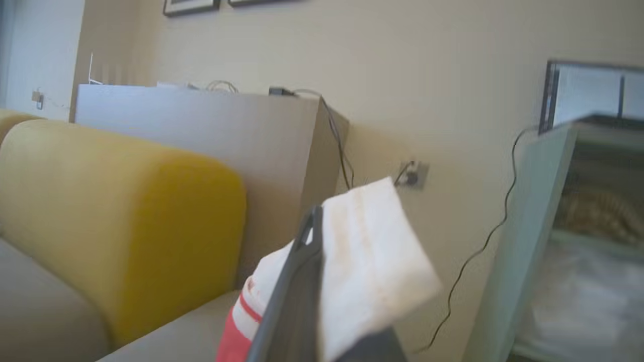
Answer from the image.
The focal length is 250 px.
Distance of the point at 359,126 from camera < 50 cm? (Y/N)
N
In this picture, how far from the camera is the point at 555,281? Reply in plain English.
I'd estimate 55.7 cm.
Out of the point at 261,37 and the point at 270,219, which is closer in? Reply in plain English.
The point at 270,219 sits closer.
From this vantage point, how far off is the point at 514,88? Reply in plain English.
75.6 cm, roughly.
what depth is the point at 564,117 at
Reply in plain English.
That's 67.5 cm.
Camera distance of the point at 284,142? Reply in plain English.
The depth is 73.0 cm.
